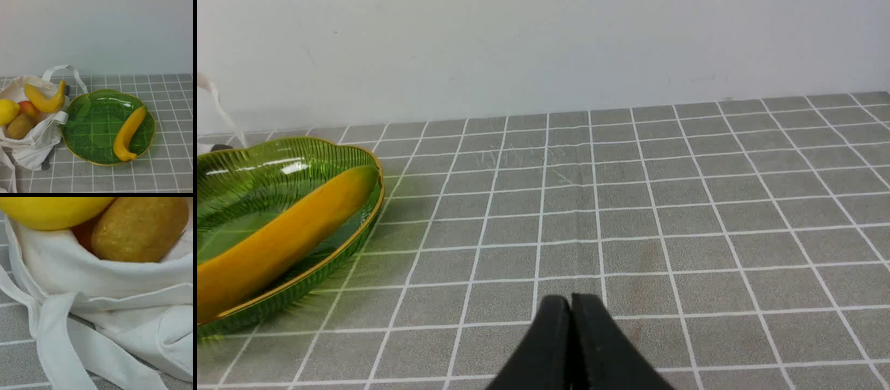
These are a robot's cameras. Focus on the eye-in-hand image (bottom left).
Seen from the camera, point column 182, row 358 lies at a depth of 288 millimetres.
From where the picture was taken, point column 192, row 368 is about 290 millimetres away.
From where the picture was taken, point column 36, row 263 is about 325 millimetres away.
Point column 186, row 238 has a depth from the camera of 308 millimetres.
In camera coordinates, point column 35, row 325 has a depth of 313 millimetres.
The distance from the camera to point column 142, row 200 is 300 millimetres.
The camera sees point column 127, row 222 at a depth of 297 millimetres.
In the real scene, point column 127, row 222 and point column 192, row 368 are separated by 94 millimetres, point to point.
